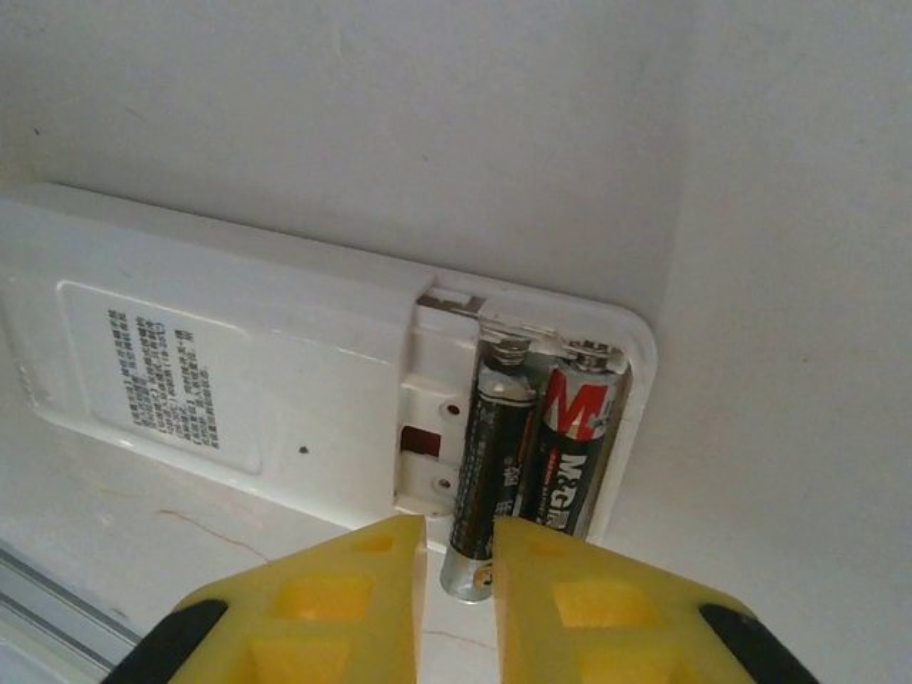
[request] How far do I shift left or right to line up with the smooth white remote at (242, 364), in centimetres? Roughly is fine.
[reply] About 4 cm to the left, I think.
[request] Break down the path from the hand to the red-marked battery at (573, 435) into its three gripper-frame parts. Measure in centimetres. Roughly is fine.
[reply] I'd say 2 cm to the right, 2 cm up and 0 cm back.
